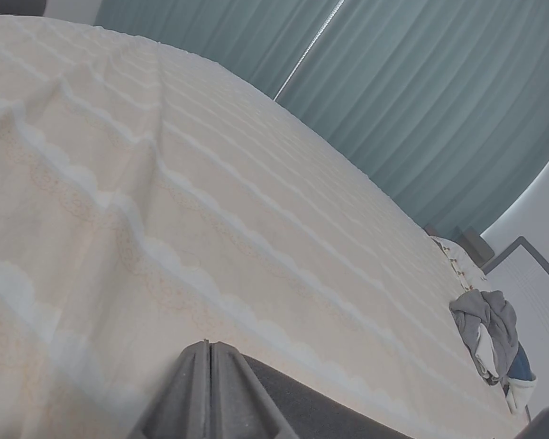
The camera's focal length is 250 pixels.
(1) Could you check if the point at (188,212) is closer to the camera than 34cm? Reply YES or NO.
Solution: YES
(2) Could you check if the point at (91,156) is closer to the camera than 30cm? Reply YES or NO.
Solution: YES
(3) Could you check if the point at (130,352) is closer to the camera than 6cm? Reply YES or NO.
Solution: NO
(4) Could you check if the point at (293,82) is closer to the camera than 80cm? Reply YES or NO.
Solution: NO
